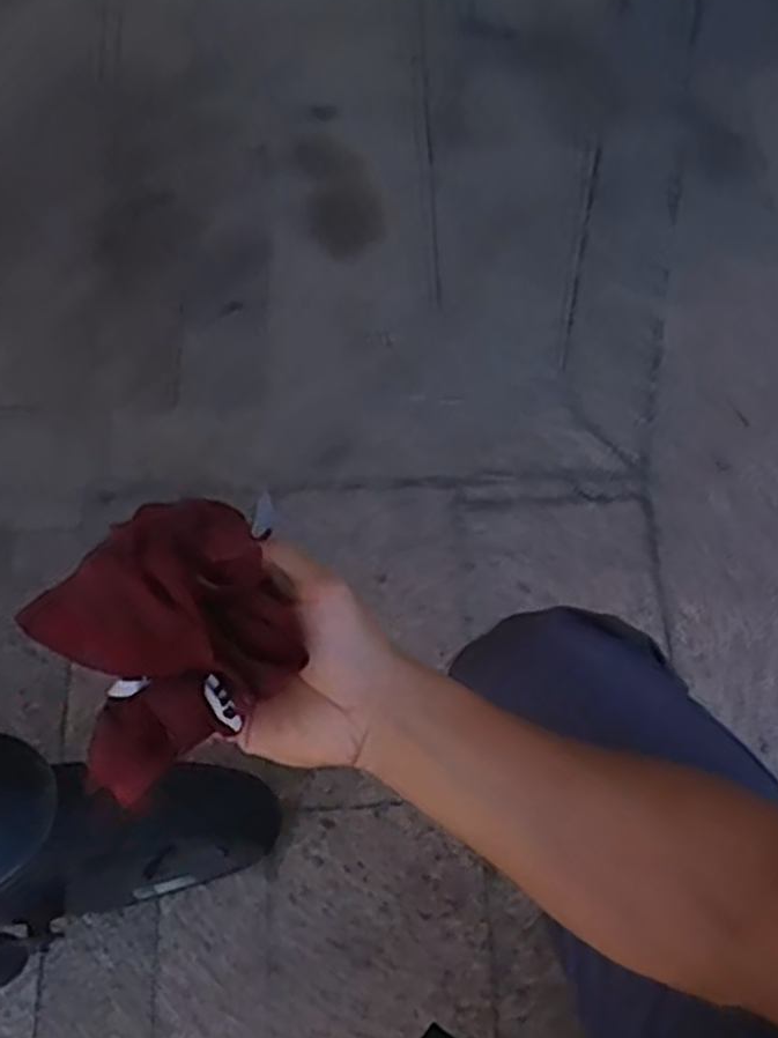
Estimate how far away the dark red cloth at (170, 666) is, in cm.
37.8
